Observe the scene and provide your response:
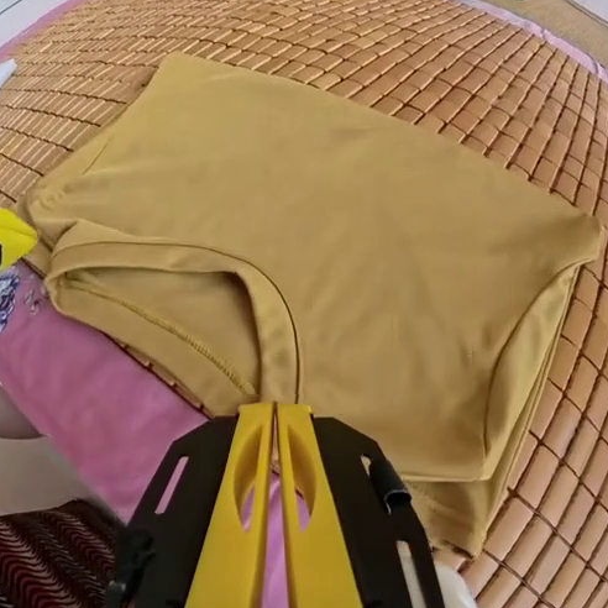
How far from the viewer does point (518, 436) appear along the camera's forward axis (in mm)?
185

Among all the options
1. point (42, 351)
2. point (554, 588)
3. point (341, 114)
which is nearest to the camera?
point (554, 588)

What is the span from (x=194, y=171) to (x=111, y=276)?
0.112m

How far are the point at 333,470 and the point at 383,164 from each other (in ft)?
0.879

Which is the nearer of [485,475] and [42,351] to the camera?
[485,475]

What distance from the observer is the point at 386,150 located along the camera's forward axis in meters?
0.297

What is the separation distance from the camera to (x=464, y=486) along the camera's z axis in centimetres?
17.0

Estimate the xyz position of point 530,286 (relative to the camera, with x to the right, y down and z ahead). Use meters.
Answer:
(0.165, -0.022, 0.231)

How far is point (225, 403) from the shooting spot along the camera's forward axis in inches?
7.89

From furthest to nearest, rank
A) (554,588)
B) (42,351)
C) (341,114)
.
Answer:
(341,114) > (42,351) > (554,588)

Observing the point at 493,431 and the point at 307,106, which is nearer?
the point at 493,431

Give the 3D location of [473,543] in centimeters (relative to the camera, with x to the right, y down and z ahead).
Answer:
(10.0, 12.5, 15.0)

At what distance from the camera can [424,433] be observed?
187mm

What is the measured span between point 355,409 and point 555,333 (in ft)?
0.525

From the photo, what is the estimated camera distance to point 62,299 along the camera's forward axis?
23.5 cm

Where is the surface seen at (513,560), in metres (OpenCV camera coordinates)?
(0.145, 0.154, 0.162)

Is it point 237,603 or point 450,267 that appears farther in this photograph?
point 450,267

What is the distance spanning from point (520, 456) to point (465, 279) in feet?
0.413

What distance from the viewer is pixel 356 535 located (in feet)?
0.205

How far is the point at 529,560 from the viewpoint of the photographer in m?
0.161

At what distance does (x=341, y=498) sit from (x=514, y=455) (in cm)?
17.0

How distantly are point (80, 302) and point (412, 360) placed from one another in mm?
242

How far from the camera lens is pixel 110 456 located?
201 millimetres
